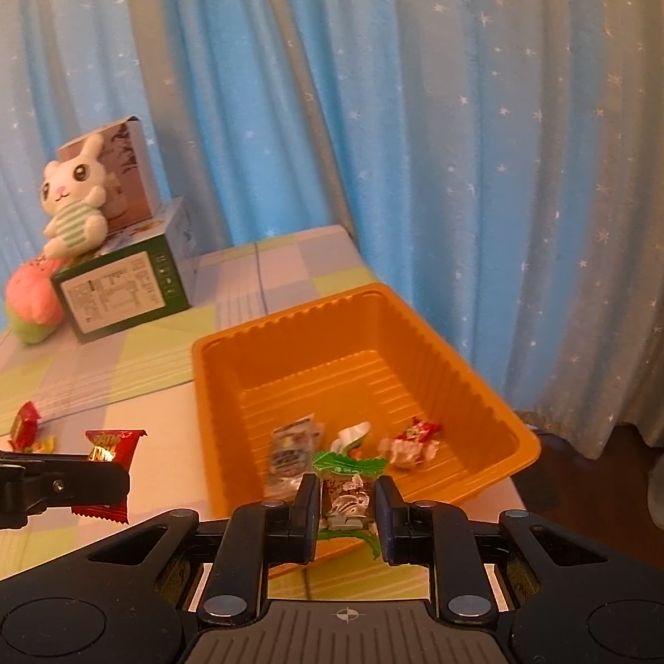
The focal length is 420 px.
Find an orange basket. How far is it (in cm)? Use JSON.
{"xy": [355, 355], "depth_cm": 45.9}
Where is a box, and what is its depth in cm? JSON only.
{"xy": [139, 277], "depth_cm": 54.8}
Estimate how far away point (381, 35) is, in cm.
57.0
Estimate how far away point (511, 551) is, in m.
0.07
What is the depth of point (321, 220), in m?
0.82
